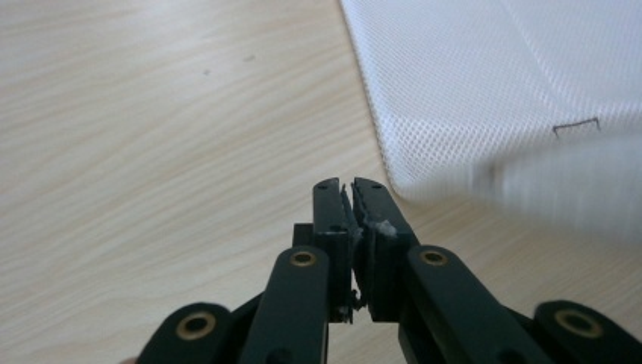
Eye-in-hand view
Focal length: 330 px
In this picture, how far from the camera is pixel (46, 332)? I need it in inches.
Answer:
About 6.6 inches.
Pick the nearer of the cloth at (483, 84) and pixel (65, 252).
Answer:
I'd say pixel (65, 252).
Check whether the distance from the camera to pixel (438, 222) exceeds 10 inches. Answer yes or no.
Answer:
no
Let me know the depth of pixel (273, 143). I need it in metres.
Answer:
Estimated at 0.217 metres.
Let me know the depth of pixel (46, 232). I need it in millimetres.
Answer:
Estimated at 189 millimetres.
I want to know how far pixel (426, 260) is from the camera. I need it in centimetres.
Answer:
The camera is 7.0 centimetres from pixel (426, 260).
